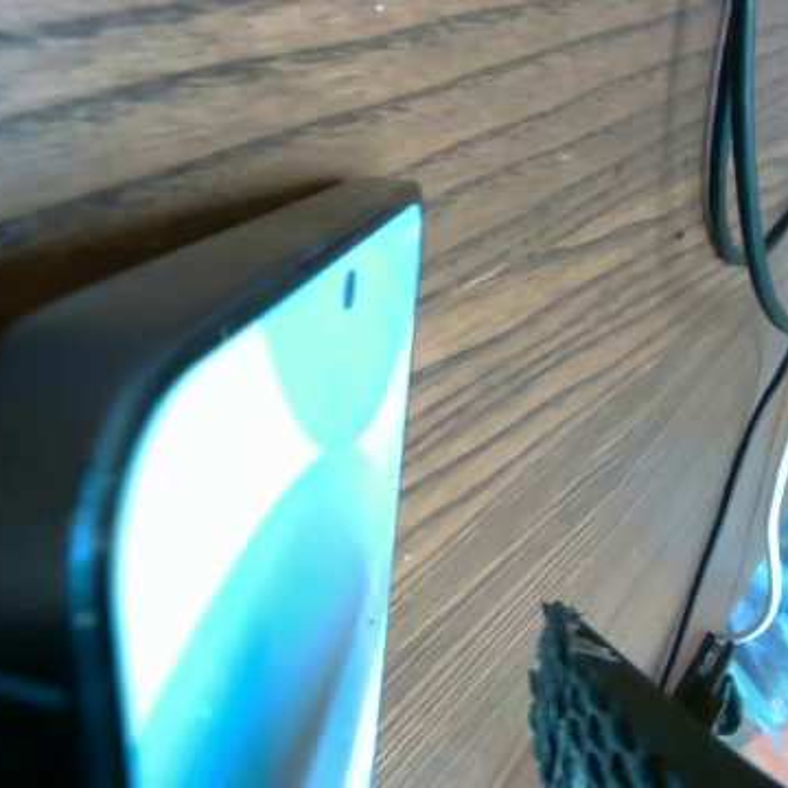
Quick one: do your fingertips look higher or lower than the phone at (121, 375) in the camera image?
Lower
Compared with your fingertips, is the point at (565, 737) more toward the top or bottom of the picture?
Bottom
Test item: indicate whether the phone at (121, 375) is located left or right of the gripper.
Left
